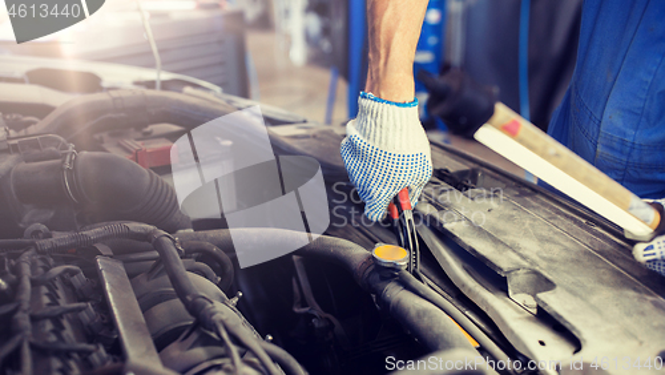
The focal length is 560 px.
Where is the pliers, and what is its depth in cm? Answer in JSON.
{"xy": [406, 229], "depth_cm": 66.3}
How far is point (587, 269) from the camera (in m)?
0.600
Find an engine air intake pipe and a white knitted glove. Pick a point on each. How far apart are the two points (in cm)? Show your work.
Engine air intake pipe: at (101, 189), depth ≈ 68.2 cm
White knitted glove: at (386, 153), depth ≈ 69.8 cm
Difference across the image ≈ 35.1 cm
Depth difference = 69.8 - 68.2 = 1.6 cm
Straight-line distance = √(difference across the image² + depth difference²) = √(35.1² + 1.6²) = 35.1 cm
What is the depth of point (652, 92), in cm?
72.5
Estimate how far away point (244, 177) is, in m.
0.848
